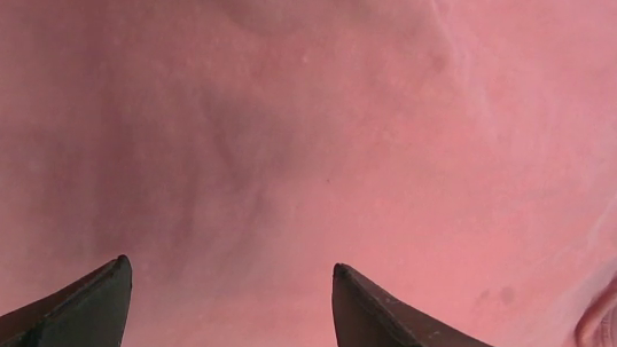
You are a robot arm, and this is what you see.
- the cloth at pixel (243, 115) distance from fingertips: 69mm
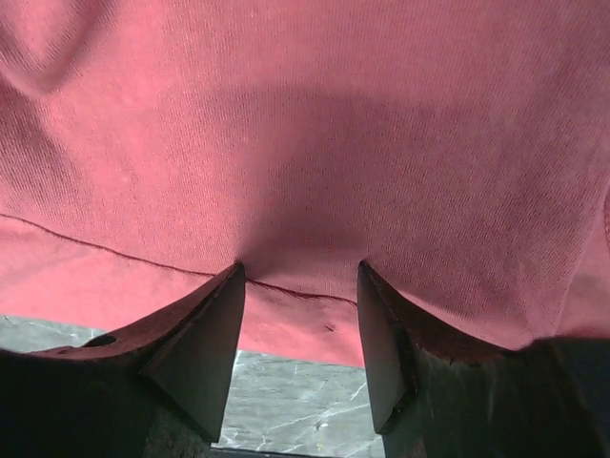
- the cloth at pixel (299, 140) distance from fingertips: 59mm
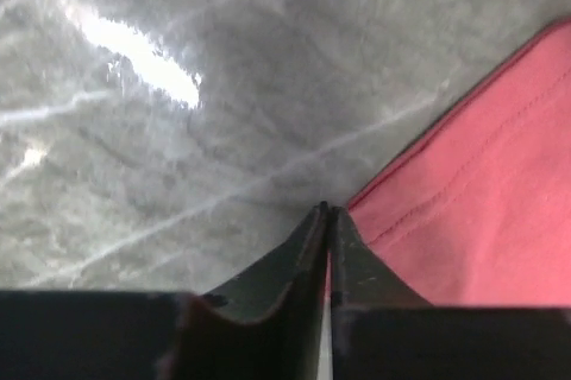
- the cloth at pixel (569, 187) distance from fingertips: 88mm
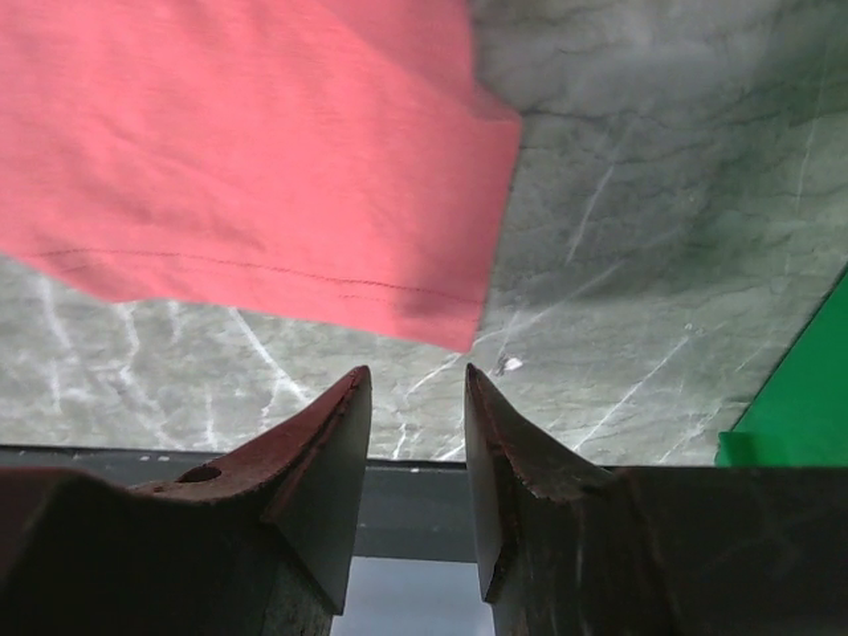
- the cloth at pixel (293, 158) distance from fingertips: 68mm
